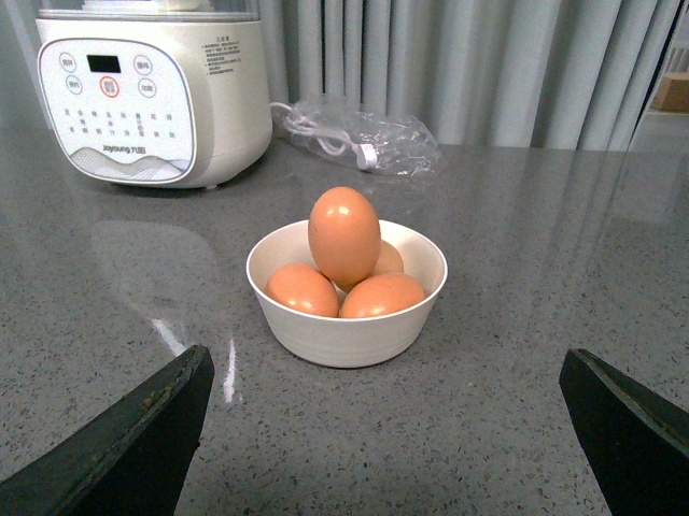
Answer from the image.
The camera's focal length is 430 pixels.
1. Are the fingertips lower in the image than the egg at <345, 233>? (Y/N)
Y
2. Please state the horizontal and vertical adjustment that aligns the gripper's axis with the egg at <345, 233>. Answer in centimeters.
left 0.9 cm, then down 3.4 cm
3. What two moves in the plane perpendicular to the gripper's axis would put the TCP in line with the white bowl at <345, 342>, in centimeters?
left 0.8 cm, then down 7.5 cm
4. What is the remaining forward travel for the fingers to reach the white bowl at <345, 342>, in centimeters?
9.4 cm
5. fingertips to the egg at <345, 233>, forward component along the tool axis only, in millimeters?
136 mm
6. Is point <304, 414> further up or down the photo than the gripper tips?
down
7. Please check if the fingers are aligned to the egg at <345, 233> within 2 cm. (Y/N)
N
